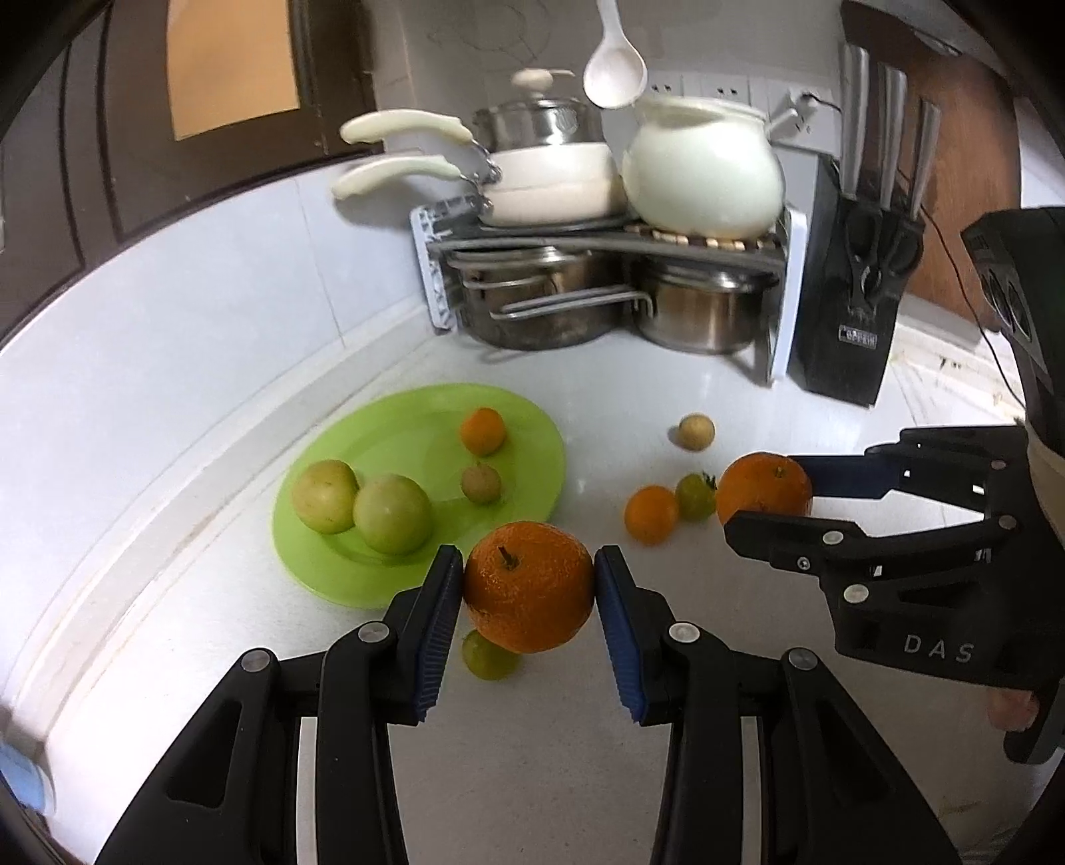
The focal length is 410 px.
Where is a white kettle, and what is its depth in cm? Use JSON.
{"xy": [703, 175], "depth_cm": 25.2}
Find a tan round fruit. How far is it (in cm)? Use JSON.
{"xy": [697, 430], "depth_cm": 28.2}
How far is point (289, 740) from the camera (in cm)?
5.4
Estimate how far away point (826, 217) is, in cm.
24.8
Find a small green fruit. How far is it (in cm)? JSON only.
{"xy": [488, 655], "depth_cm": 17.5}
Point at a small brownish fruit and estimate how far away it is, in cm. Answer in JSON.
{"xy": [480, 484], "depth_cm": 26.0}
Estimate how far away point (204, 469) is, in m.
0.28
